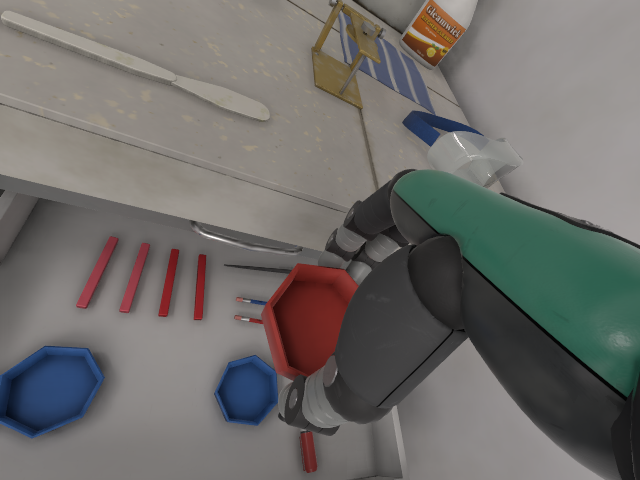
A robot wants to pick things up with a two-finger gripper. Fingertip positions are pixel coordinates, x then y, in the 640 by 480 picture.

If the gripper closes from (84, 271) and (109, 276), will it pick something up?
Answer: Yes

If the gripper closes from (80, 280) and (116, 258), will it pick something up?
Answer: No

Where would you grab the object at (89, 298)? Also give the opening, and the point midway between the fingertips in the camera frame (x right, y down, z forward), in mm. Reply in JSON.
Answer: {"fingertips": [[83, 267], [113, 273]], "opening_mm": 36, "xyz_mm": [-309, 42, 424]}

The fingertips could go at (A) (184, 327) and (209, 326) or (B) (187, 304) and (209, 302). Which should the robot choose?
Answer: B

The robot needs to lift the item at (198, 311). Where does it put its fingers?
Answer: [[187, 285], [211, 286]]

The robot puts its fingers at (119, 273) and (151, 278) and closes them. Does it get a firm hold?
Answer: Yes

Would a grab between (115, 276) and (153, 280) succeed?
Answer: Yes

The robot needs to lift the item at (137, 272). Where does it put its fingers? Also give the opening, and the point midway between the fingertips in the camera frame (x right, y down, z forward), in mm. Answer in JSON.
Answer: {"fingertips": [[121, 273], [149, 277]], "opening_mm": 36, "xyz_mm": [-269, 52, 444]}

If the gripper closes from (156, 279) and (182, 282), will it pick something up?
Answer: Yes

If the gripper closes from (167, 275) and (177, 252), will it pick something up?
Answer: No

